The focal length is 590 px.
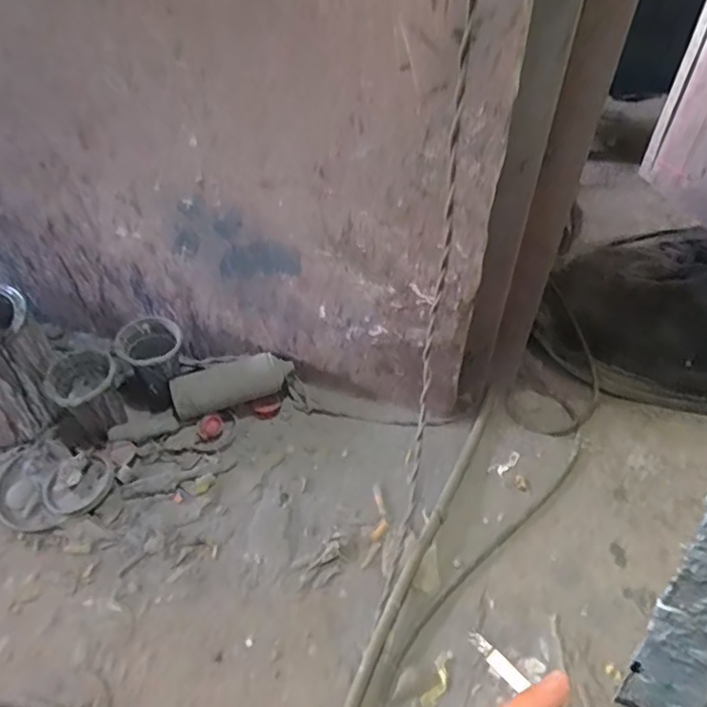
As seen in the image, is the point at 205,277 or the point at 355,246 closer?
the point at 355,246

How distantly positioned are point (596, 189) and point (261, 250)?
1.12 metres

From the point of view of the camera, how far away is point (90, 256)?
90.2cm

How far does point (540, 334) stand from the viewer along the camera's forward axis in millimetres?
1147

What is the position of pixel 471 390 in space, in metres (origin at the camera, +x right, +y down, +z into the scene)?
(0.194, 0.060, 0.974)

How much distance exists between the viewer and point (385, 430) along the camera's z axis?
0.95 m

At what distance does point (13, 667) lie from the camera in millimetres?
711

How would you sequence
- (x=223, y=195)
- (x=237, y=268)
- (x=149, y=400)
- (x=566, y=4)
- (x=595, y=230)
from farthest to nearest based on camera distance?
(x=595, y=230)
(x=149, y=400)
(x=237, y=268)
(x=223, y=195)
(x=566, y=4)

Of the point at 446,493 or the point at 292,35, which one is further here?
the point at 446,493

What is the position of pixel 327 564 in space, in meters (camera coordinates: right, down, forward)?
(-0.036, 0.286, 0.802)

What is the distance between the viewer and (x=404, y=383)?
0.95 meters

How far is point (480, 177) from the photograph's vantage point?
62.7cm

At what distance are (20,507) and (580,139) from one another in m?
0.88

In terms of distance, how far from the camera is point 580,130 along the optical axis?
636 mm

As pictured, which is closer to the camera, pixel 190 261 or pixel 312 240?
pixel 312 240

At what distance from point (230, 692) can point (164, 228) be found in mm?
600

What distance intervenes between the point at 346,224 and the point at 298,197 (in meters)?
0.07

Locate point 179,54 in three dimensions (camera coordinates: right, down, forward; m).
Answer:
(-0.186, -0.318, 0.630)

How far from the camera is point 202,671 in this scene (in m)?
0.72

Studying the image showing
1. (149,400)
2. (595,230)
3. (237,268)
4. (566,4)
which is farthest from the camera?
(595,230)

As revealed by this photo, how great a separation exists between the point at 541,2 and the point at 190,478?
744 millimetres

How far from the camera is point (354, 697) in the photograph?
0.69m

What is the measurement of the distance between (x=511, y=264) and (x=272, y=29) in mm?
408
